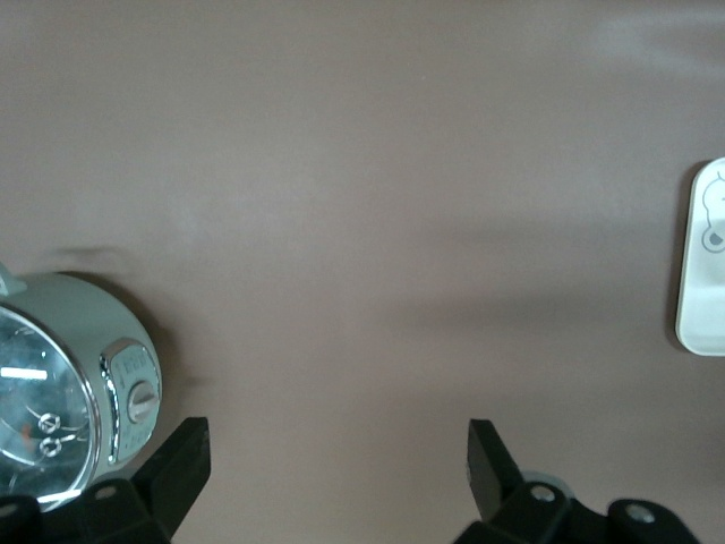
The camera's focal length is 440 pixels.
Q: Quick one: depth of the surface at (693, 364)? (Unit: millimetres) A rough figure will do. Just the number.
A: 512
Q: Next, the distance between the surface at (356, 486) and the surface at (603, 507). (Unit: millimetres) A rough figure will do. Just the number.
A: 305
Q: Estimate depth: the surface at (529, 435). (Unit: millimetres) A rough figure will do. Just the number.
A: 526
Q: Is the surface at (615, 417) more distant from the camera than 200 mm? (Y/N)
A: Y
Q: What's the z-distance of the surface at (707, 483) from the camera? (Unit: millimetres) A rough figure will do. Just the number.
A: 529
